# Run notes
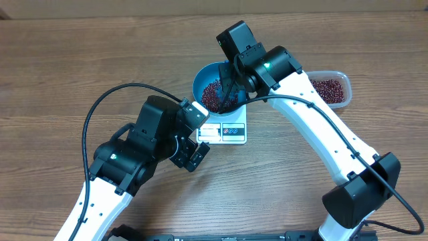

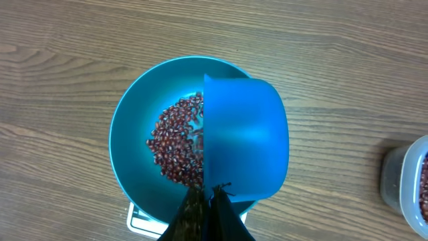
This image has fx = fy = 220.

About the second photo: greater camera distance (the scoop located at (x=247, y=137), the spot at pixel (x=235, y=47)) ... spot at pixel (x=235, y=47)
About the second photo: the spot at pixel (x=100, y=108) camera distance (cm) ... 32.3
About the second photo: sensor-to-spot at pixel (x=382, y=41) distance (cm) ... 30.9
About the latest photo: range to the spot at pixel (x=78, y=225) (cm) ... 30.7
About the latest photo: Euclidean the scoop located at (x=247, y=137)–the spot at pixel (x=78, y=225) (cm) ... 32.2
